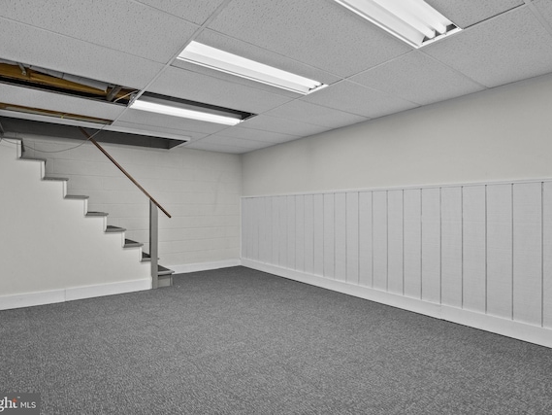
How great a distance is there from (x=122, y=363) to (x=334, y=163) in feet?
11.1

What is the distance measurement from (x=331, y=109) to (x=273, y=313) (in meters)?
2.30

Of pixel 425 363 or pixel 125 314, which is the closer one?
pixel 425 363

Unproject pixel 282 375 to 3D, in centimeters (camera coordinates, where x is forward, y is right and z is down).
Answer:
(215, 5, 111)

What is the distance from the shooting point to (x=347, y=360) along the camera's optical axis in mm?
2360

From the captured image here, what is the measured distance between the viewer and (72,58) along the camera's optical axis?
7.99 feet

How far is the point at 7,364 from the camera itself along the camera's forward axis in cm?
231

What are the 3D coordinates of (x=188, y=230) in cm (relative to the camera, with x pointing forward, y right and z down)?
(590, -157, 42)

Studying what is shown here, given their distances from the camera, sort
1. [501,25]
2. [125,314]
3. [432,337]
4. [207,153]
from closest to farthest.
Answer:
[501,25] → [432,337] → [125,314] → [207,153]

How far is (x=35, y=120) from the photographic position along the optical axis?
163 inches

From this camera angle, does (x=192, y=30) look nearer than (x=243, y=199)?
Yes

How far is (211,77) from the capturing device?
2.75 metres

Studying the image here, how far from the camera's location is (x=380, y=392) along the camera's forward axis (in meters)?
1.95

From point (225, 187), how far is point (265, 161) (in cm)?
101

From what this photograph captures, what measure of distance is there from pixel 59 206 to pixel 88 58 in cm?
231

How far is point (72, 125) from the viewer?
4523 mm

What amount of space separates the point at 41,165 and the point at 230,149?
9.42ft

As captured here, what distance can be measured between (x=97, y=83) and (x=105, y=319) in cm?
230

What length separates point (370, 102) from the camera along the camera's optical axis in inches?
132

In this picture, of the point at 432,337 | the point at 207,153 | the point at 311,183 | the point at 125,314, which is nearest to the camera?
the point at 432,337

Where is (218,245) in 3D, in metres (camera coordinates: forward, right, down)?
(6.25, -1.09, 0.72)

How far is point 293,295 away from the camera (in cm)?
418
